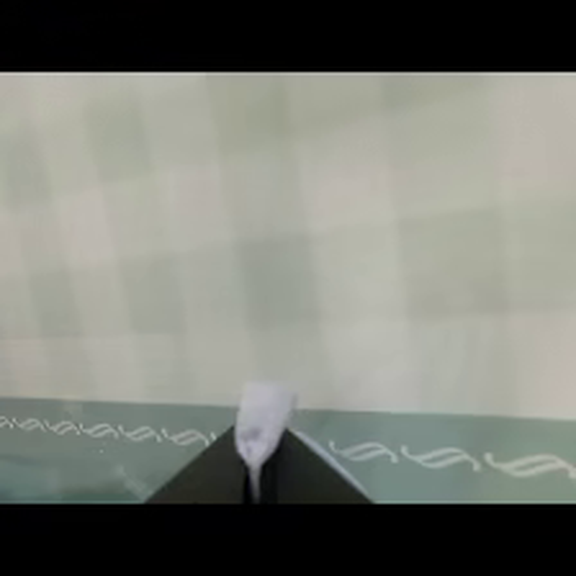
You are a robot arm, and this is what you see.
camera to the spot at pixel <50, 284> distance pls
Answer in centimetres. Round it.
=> 36 centimetres.
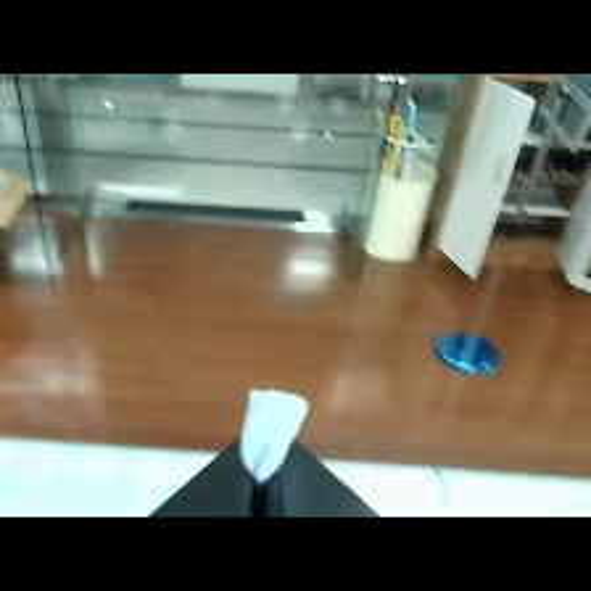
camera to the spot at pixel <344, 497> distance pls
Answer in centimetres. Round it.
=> 14 centimetres.
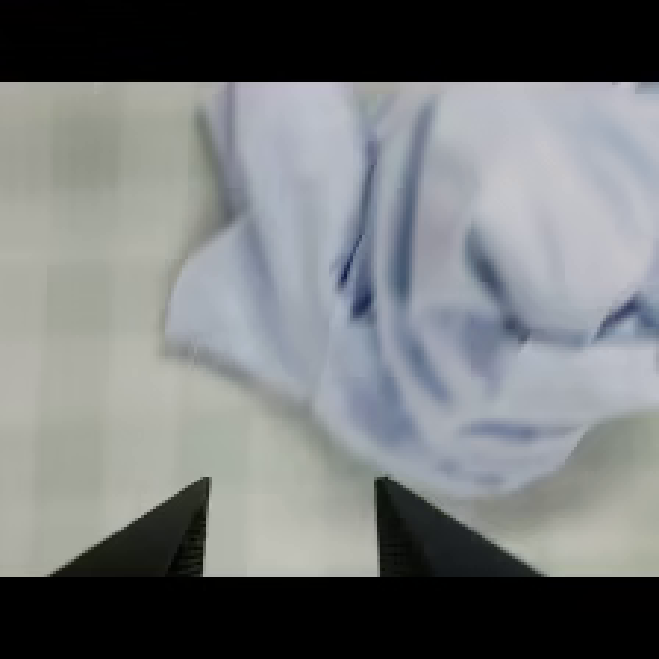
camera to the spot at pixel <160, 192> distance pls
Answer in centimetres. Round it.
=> 39 centimetres.
